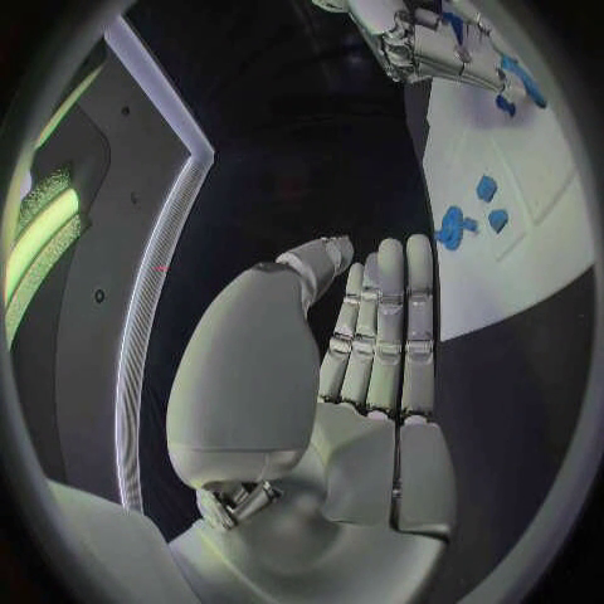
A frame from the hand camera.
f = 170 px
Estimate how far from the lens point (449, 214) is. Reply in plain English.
Along the camera's viewing axis, point (449, 214) is 19.9 cm out.
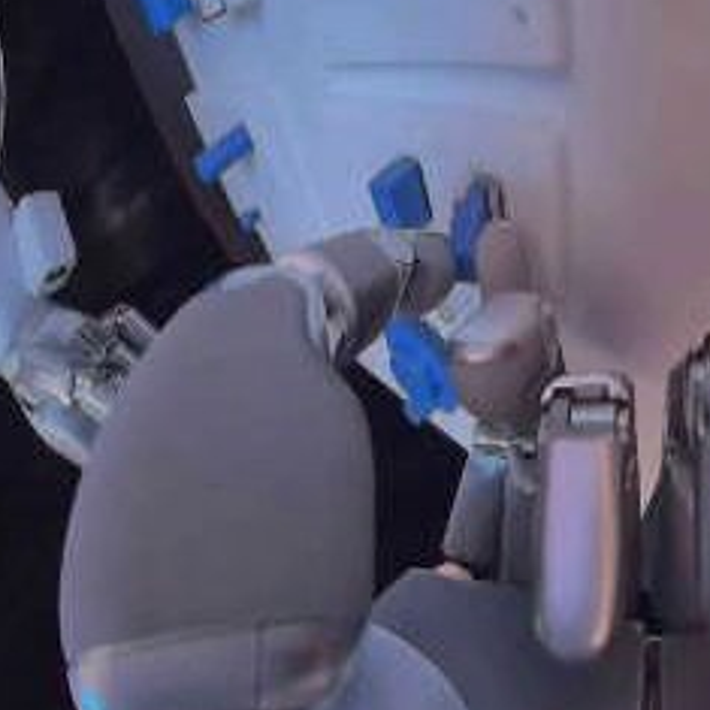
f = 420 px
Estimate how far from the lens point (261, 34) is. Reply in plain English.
Along the camera's viewing axis, point (261, 34) is 17.7 cm out.
